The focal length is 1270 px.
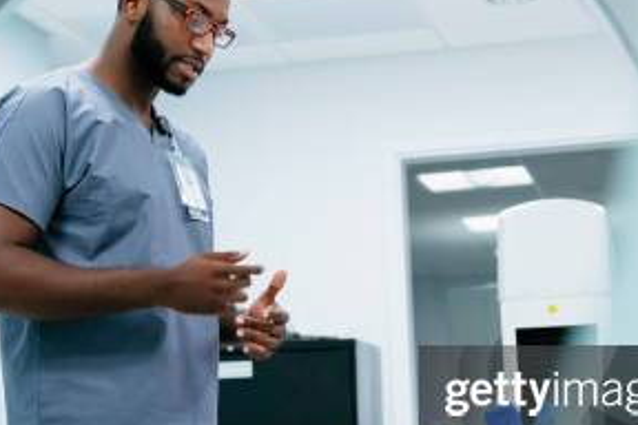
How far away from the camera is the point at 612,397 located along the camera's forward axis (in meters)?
0.60

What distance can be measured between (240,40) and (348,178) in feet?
1.74

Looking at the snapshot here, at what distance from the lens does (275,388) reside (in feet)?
10.9

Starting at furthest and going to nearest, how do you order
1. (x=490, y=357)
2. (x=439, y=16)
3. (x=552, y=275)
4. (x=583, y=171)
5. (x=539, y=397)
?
(x=583, y=171) → (x=439, y=16) → (x=552, y=275) → (x=490, y=357) → (x=539, y=397)

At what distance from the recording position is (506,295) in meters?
3.24

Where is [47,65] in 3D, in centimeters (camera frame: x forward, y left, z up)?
(398, 85, 46)

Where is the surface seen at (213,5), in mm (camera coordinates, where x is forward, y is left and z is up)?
(1491, 123, 241)

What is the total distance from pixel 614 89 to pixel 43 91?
2712mm

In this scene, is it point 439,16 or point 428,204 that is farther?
point 428,204

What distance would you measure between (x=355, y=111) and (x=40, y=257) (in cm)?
274

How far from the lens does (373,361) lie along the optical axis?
12.0ft

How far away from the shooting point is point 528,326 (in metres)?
2.85

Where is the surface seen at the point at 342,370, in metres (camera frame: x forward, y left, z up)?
(3.32, -0.06, -0.41)

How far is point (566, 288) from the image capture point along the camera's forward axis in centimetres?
306

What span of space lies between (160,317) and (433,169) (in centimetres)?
320

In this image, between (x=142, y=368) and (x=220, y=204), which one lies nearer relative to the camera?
(x=142, y=368)

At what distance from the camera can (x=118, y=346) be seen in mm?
1263

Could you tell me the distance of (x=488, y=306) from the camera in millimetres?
5127

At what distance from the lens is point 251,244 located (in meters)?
3.92

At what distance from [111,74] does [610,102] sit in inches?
103

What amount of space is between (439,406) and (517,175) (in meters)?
3.90

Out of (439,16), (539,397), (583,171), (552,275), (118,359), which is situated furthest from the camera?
(583,171)

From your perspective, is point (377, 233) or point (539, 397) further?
point (377, 233)
